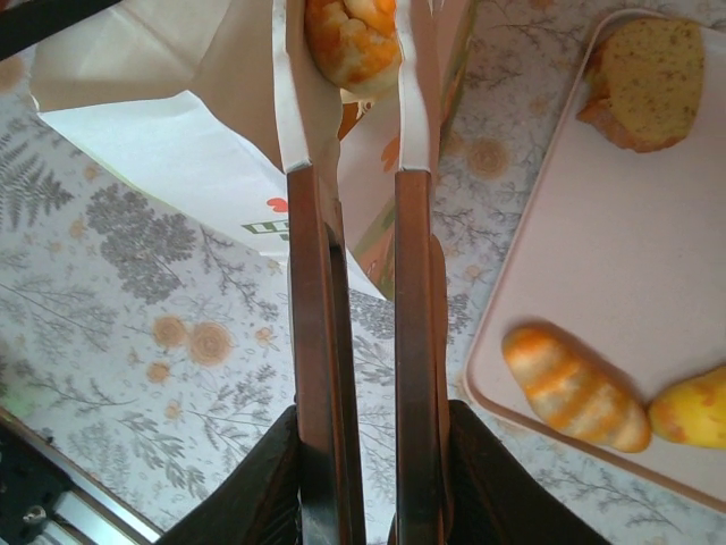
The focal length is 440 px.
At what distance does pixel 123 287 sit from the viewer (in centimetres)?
41.8

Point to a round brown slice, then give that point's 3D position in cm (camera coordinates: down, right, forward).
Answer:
[649,80], at (-16.6, 24.0, 36.8)

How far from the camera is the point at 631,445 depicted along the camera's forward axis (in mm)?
335

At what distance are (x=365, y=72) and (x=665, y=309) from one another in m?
0.37

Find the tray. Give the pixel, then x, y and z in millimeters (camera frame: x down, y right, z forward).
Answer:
[567,227], at (-43, 177, 384)

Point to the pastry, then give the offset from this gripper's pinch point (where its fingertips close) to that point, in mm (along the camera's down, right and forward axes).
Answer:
(353, 34), offset (-91, -5, 11)

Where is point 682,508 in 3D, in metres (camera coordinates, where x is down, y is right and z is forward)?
(0.186, 0.256, 0.352)

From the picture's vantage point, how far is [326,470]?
2.52 inches

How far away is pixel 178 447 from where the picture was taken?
0.40 m

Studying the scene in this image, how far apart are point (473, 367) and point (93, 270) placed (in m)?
0.37

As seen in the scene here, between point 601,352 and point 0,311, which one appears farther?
point 0,311

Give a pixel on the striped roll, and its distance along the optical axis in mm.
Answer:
[573,387], 334 mm

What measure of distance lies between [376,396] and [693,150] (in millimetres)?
350

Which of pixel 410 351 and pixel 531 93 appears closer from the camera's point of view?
pixel 410 351

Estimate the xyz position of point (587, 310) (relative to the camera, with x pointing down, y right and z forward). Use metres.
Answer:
(0.029, 0.189, 0.374)

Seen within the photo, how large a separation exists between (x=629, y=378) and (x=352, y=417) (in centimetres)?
36.3

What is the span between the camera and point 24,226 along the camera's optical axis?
17.14 inches

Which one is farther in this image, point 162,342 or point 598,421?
point 162,342

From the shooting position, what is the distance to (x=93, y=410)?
408 mm

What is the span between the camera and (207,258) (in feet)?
1.36

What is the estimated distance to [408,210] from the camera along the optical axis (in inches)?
3.41
